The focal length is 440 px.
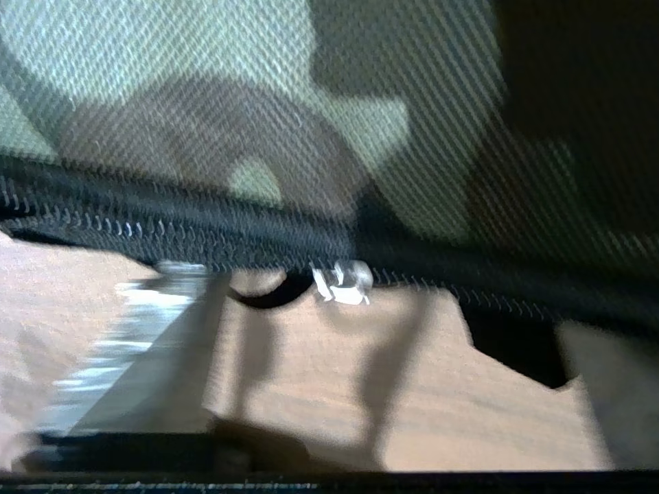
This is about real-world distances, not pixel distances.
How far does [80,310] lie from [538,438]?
352mm

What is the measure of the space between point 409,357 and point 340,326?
0.051m

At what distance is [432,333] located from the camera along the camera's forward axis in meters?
0.281

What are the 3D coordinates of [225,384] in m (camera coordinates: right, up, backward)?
(-0.080, -0.107, -0.351)

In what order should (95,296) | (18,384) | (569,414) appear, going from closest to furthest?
(569,414)
(95,296)
(18,384)

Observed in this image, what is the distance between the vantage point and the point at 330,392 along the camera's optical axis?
0.326 meters

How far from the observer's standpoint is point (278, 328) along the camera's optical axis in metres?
0.313

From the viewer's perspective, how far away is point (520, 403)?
0.942ft

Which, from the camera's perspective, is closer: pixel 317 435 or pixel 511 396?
pixel 511 396

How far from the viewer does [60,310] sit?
1.192 ft

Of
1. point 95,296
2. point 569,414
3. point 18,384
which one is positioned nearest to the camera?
point 569,414

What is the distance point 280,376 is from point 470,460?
0.153 metres

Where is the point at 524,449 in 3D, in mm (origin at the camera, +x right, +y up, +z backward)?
(137, -142, -304)

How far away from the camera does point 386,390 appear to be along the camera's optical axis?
1.022ft

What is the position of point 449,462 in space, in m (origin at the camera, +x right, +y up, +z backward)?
(0.089, -0.161, -0.326)

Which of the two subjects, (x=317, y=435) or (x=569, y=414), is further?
(x=317, y=435)

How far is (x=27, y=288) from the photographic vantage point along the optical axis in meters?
0.362

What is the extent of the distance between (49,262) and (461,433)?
32.8cm

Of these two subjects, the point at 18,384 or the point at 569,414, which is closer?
the point at 569,414

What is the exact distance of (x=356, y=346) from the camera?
0.302m

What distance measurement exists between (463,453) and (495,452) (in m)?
0.023

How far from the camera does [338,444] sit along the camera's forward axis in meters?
0.348

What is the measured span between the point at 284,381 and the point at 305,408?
2.8 centimetres
